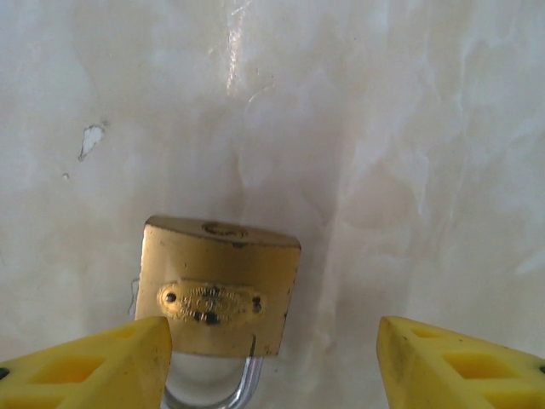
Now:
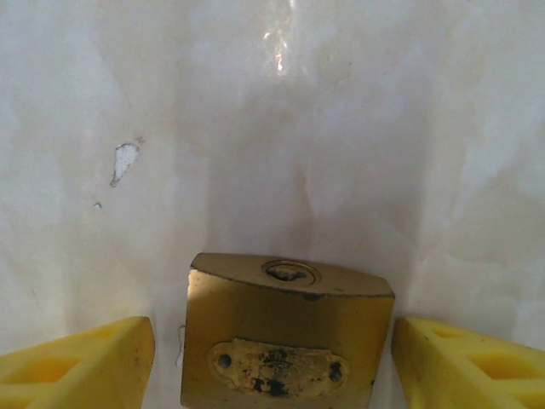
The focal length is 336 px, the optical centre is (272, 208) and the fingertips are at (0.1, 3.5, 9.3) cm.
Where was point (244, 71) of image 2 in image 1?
[192, 75]
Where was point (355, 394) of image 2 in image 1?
[272, 323]
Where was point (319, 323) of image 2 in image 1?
[244, 265]
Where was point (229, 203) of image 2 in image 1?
[177, 176]
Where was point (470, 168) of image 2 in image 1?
[358, 158]
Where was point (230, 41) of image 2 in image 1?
[182, 51]
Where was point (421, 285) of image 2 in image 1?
[324, 244]
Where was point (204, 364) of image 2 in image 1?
[154, 301]
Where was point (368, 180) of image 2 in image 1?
[284, 162]
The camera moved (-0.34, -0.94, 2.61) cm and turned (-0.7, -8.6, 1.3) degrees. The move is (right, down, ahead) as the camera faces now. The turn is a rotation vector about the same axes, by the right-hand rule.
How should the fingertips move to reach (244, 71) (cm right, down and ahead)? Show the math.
Same point in image 1: (192, 75)
Lens distortion: small
With the camera's turn undone = (192, 75) rotated by (0.7, 8.6, -1.3) degrees = (241, 75)
Shift in y = 75 − 71 = 4 px, too small to triangulate
Depth by eye ≈ 7.8 cm
Right of the camera = (x − centre x) × depth / focal length = (244 − 272) × 7.8 / 336 = -0.7 cm
Down from the camera = (y − centre y) × depth / focal length = (71 − 208) × 7.8 / 336 = -3.2 cm
Offset = (right, down, depth) − fingertips = (-0.7, -3.2, 7.8) − (0.1, 3.5, 9.3) = (-0.8, -6.7, -1.5) cm
Between the fingers? no
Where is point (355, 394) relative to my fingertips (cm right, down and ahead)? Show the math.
Same point in image 1: (272, 323)
Lens distortion: small
With the camera's turn undone = (272, 323) rotated by (0.7, 8.6, -1.3) degrees = (325, 319)
Shift in y = 319 − 394 = -75 px
Pixels from centre = 319 − 208 = 111 px
Depth = (focal length × move down − pixels from centre × move ahead) / shift = (336 × (-0.94) − 111 × 2.61) / (-75) = (-315.84 − 289.71) / (-75) = -605.55 / (-75) = 8.1 cm
Right of the camera = (x − centre x) × depth / focal length = (355 − 272) × 8.1 / 336 = 2.0 cm
Down from the camera = (y − centre y) × depth / focal length = (394 − 208) × 8.1 / 336 = 4.5 cm
Offset = (right, down, depth) − fingertips = (2.0, 4.5, 8.1) − (0.1, 3.5, 9.3) = (1.9, 1.0, -1.2) cm
Between the fingers? yes
